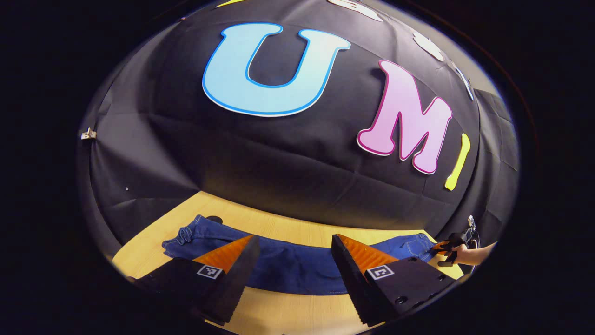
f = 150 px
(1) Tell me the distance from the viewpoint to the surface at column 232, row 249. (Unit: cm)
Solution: 10.6 cm
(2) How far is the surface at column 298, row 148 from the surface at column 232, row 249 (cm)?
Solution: 29.2 cm
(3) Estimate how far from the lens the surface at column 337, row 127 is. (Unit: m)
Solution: 0.325 m
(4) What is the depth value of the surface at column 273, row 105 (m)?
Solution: 0.291 m
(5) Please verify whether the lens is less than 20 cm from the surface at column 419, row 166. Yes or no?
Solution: No
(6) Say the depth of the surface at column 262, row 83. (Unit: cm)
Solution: 27.0 cm
